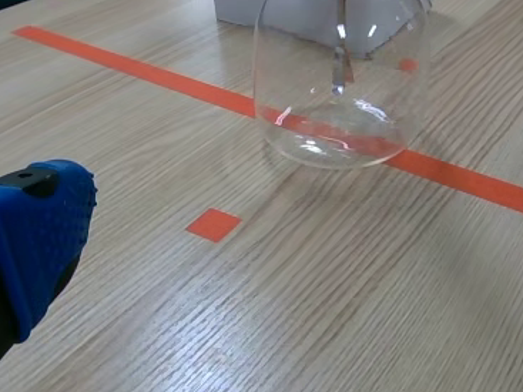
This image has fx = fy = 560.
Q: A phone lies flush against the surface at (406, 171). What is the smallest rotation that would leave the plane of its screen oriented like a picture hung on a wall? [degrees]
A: 90
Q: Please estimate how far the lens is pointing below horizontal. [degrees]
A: 37
